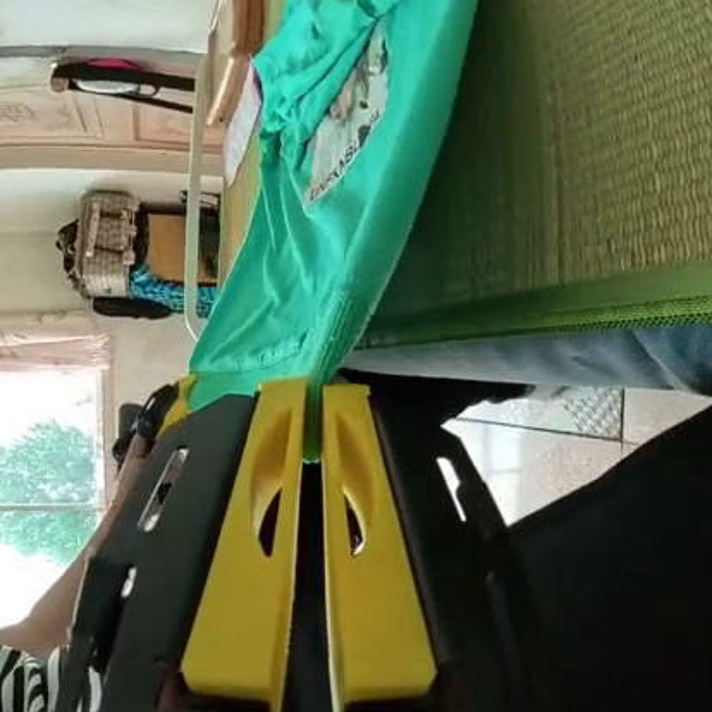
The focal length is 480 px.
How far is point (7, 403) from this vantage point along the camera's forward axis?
3080mm

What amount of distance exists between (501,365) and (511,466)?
35.14 inches

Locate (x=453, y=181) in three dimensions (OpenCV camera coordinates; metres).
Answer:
(0.073, -0.129, 0.345)

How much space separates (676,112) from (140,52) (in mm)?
1785

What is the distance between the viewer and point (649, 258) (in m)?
0.200

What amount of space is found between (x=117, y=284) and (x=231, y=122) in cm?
191.0

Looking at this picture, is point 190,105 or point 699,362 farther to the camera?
point 190,105

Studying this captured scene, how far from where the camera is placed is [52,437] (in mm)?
3235

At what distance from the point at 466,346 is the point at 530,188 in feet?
0.383

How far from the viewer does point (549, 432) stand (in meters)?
1.043

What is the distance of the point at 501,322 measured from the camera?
299 mm

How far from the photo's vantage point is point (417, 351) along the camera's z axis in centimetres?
40.1

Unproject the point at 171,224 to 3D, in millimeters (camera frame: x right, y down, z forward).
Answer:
(-1150, -844, 2852)

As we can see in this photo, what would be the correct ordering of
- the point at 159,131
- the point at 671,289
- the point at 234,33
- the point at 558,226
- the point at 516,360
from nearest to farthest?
the point at 671,289 → the point at 558,226 → the point at 516,360 → the point at 234,33 → the point at 159,131

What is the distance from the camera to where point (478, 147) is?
1.048ft

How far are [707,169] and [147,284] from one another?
3059 millimetres

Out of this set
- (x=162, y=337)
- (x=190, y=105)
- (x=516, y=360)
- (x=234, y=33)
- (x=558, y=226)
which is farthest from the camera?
(x=162, y=337)

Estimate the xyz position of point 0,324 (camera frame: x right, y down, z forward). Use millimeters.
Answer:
(-2548, -274, 2902)

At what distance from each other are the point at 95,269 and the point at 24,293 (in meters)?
1.018

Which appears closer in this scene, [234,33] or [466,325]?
[466,325]

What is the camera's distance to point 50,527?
3.261 m

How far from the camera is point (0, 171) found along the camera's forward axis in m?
2.095

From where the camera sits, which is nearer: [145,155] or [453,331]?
[453,331]
